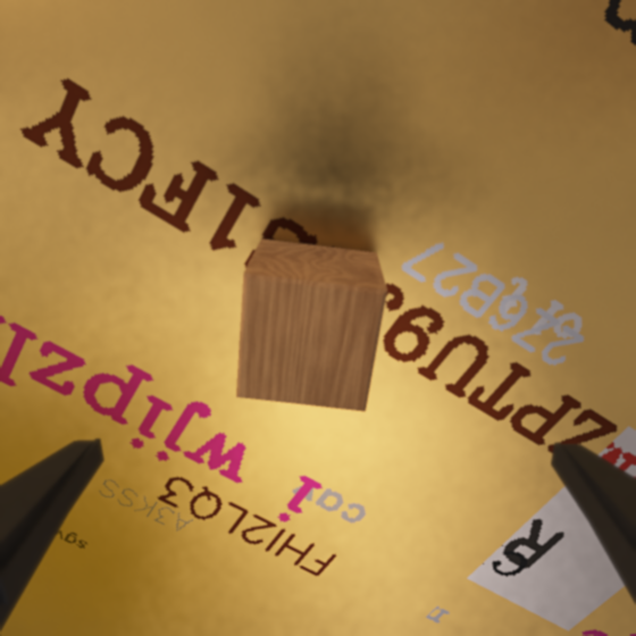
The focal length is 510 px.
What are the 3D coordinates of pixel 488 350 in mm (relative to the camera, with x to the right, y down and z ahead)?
(62, 12, 187)

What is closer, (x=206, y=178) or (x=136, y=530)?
(x=206, y=178)

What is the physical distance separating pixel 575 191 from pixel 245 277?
0.109 m

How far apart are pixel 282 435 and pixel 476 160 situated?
123 mm

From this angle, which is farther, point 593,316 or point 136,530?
point 136,530

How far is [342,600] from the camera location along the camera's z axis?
24.0cm

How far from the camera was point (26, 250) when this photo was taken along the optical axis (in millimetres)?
177

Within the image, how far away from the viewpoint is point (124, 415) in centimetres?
20.3

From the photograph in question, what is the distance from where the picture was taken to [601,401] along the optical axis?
19.4cm

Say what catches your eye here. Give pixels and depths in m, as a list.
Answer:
- block (310, 325): 0.143 m

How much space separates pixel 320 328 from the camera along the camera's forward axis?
14.3 centimetres

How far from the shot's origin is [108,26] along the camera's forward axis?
0.150m

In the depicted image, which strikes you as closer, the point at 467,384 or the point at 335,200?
the point at 335,200

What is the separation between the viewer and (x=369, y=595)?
0.238 m

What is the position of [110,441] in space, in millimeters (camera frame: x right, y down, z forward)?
(-84, 50, 208)

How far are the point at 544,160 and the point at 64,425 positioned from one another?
7.89 inches

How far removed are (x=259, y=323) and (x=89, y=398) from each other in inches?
3.83

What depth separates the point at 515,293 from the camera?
0.586ft
